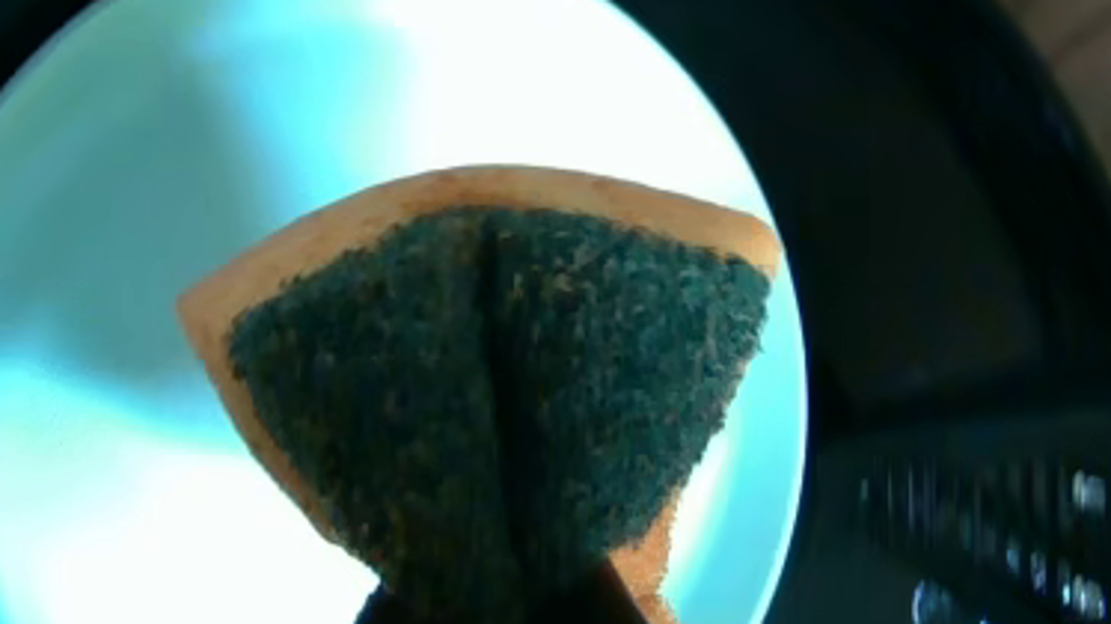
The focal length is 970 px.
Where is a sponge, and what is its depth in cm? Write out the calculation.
Location: (479, 337)
Edges: (203, 360), (701, 445)
Span in the image = √((701 - 203)² + (445 - 360)²) = 505 px
Real span ≈ 4.4 cm
Distance from the camera = focal length × real span / span in the image = 970 × 4.4 / 505 = 8.5 cm
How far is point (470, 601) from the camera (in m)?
0.07
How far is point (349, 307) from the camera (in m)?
0.08
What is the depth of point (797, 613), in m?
0.24
